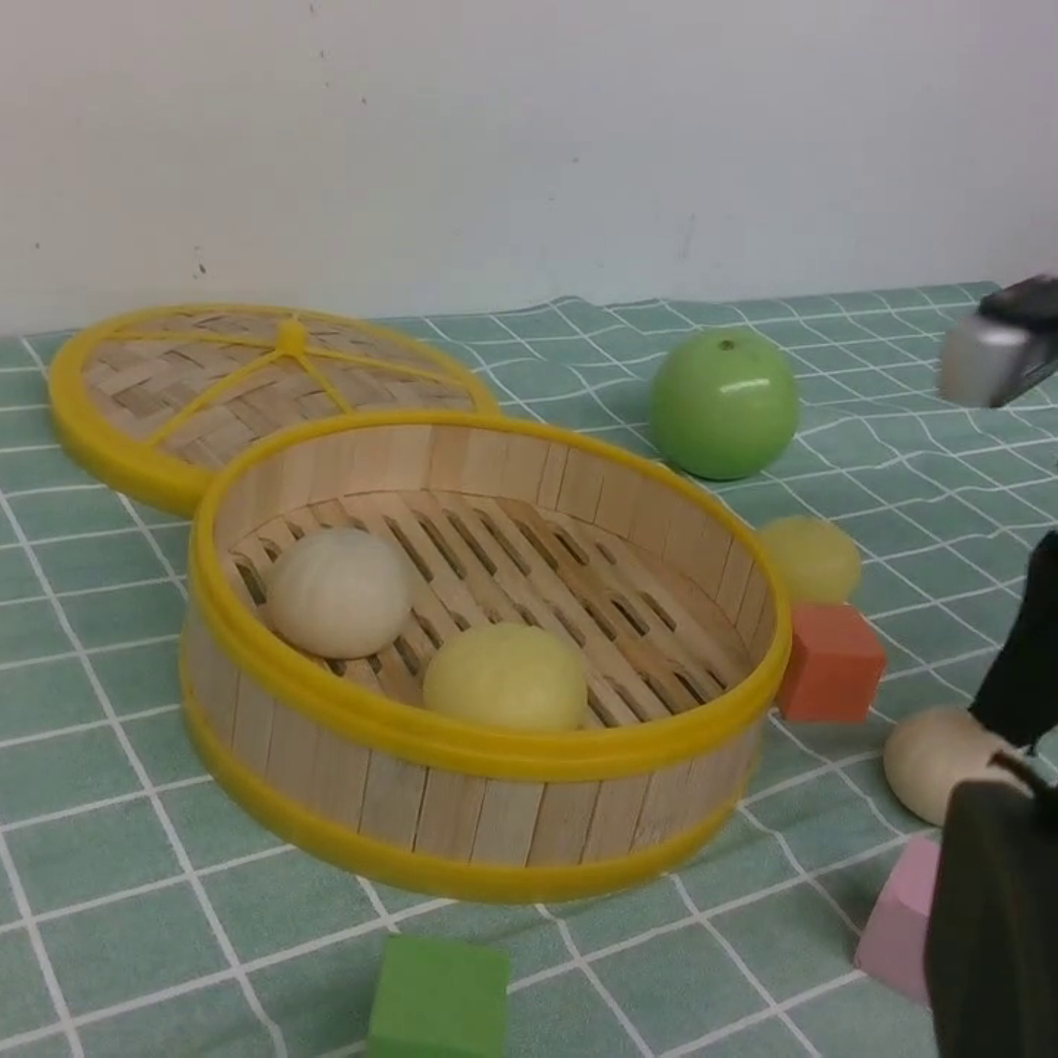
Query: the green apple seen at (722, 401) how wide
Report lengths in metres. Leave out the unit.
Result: 0.075
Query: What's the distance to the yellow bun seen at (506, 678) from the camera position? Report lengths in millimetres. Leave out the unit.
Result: 421
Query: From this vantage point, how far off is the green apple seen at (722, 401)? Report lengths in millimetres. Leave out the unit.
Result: 661
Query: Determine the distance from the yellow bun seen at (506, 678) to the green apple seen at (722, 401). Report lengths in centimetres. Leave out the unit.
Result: 28.6
